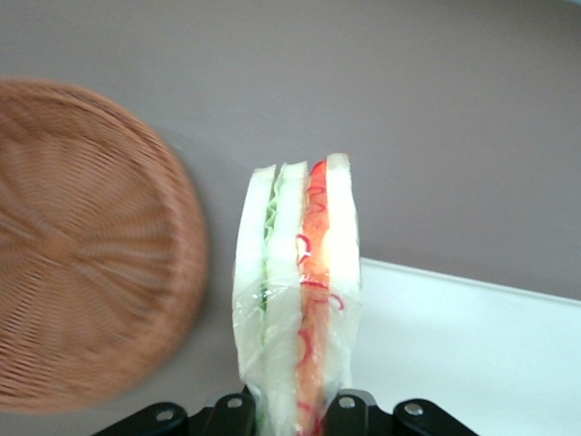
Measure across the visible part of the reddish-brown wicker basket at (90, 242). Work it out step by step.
Real size ≈ 26.6 cm
Edges: (103, 98), (103, 399)
Size in the image = 399 - 98 = 301 px
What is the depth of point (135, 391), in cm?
40.4
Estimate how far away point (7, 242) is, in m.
0.377
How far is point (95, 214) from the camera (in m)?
0.382
